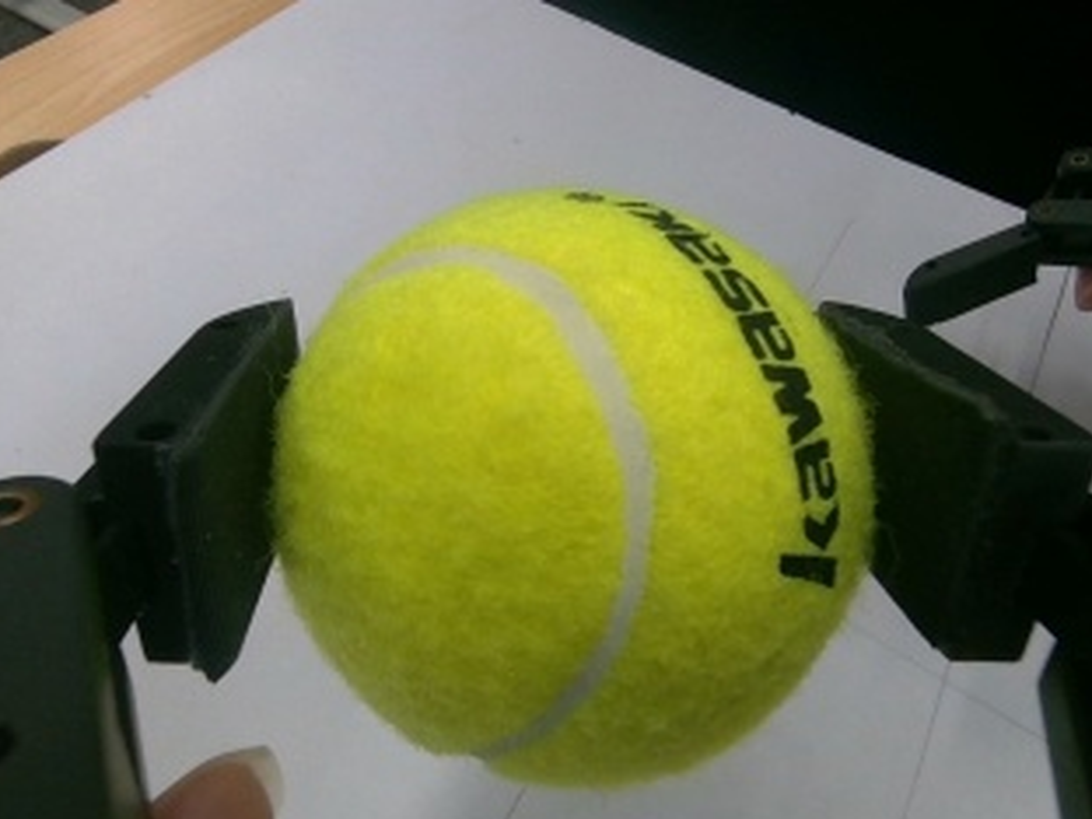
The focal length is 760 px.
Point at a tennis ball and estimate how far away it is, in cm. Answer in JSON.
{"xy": [579, 498], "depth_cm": 7.3}
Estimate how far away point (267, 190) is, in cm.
32.4
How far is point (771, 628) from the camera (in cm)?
7.6
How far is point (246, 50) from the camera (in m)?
0.377
